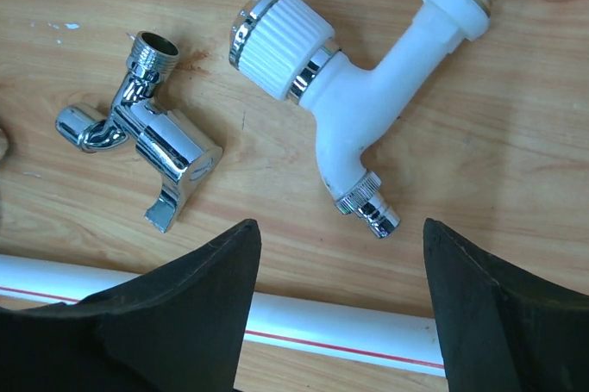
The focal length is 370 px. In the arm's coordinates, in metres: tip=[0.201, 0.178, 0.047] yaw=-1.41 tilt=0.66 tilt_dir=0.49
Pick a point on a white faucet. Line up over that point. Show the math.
White faucet: at (285, 53)
Spot straight below the gripper: (338, 214)
Gap right in the picture ≈ -0.015 m
Gap up in the picture ≈ 0.066 m
Picture right, in the arm's axes = (cos(yaw), sin(yaw)) = (cos(-1.41), sin(-1.41)) = (0.160, -0.987)
Picture up, in the arm's axes = (-sin(yaw), cos(yaw)) = (0.987, 0.160)
Move = gap right × picture right + gap up × picture up = -0.015 × (0.160, -0.987) + 0.066 × (0.987, 0.160) = (0.063, 0.025) m
Target = tip + move = (0.201, 0.178) + (0.063, 0.025) = (0.264, 0.203) m
Length of the move = √(0.063² + 0.025²) = 0.068 m
Lined up to begin with (within 0.02 m)? 0.068 ≥ 0.02, so no
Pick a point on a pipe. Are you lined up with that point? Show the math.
Pipe: at (379, 338)
Spot straight below the gripper: (338, 214)
Gap right in the picture ≈ 0.019 m
Gap up in the picture ≈ -0.061 m
Picture right, in the arm's axes = (cos(yaw), sin(yaw)) = (cos(-1.41), sin(-1.41)) = (0.160, -0.987)
Picture up, in the arm's axes = (-sin(yaw), cos(yaw)) = (0.987, 0.160)
Move = gap right × picture right + gap up × picture up = 0.019 × (0.160, -0.987) + (-0.061) × (0.987, 0.160) = (-0.057, -0.029) m
Target = tip + move = (0.201, 0.178) + (-0.057, -0.029) = (0.144, 0.149) m
Length of the move = √((-0.057)² + (-0.029)²) = 0.064 m
Lined up (within 0.02 m)? 0.064 ≥ 0.02, so no
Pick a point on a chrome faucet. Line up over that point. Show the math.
Chrome faucet: at (174, 146)
Spot straight below the gripper: (338, 214)
Gap right in the picture ≈ -0.077 m
Gap up in the picture ≈ 0.029 m
Picture right, in the arm's axes = (cos(yaw), sin(yaw)) = (cos(-1.41), sin(-1.41)) = (0.160, -0.987)
Picture up, in the arm's axes = (-sin(yaw), cos(yaw)) = (0.987, 0.160)
Move = gap right × picture right + gap up × picture up = -0.077 × (0.160, -0.987) + 0.029 × (0.987, 0.160) = (0.016, 0.081) m
Target = tip + move = (0.201, 0.178) + (0.016, 0.081) = (0.217, 0.259) m
Length of the move = √(0.016² + 0.081²) = 0.083 m
Lined up to begin with (within 0.02 m)? 0.083 ≥ 0.02, so no
